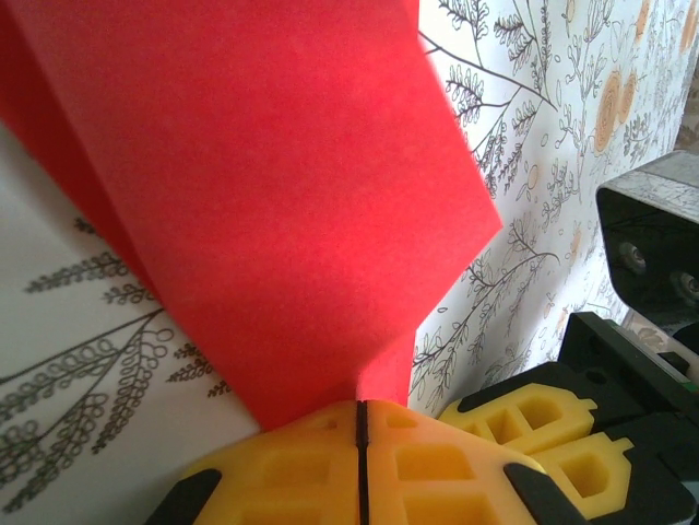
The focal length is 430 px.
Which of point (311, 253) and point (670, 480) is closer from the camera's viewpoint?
point (311, 253)

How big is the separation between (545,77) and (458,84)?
2.29 inches

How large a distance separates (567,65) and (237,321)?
0.149 metres

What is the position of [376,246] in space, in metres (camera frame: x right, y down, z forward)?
(0.004, -0.003, 0.080)

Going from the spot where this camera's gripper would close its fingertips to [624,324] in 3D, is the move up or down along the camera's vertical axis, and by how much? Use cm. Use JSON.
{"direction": "down", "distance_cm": 4.1}

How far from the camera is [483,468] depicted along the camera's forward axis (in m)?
0.063

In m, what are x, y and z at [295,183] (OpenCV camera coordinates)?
(-0.009, -0.012, 0.064)

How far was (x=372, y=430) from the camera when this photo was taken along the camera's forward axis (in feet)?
0.248

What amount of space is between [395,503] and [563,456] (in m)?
0.077

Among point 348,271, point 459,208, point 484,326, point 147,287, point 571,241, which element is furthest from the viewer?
point 571,241

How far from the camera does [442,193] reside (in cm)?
9.2

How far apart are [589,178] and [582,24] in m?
0.084

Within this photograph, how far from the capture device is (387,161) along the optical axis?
3.07 inches

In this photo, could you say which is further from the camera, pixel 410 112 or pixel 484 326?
pixel 484 326

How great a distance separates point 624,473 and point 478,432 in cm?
3.8

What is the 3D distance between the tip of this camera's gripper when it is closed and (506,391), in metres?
0.065

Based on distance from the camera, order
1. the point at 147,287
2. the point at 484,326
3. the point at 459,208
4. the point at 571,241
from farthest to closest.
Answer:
the point at 571,241, the point at 484,326, the point at 459,208, the point at 147,287

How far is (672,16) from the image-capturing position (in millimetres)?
276

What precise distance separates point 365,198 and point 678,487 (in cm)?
9.8

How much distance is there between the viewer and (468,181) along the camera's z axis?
0.098 m

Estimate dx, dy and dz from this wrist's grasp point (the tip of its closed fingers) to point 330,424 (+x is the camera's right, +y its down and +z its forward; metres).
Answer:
(-0.006, -0.005, -0.015)

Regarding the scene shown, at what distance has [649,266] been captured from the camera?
0.110m

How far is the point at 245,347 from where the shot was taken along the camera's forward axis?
0.067 m

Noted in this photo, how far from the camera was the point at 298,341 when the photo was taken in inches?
2.87

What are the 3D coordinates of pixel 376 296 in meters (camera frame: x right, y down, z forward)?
(0.004, 0.007, 0.083)

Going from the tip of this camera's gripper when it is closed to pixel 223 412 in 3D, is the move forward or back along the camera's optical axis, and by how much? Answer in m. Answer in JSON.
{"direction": "back", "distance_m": 0.025}
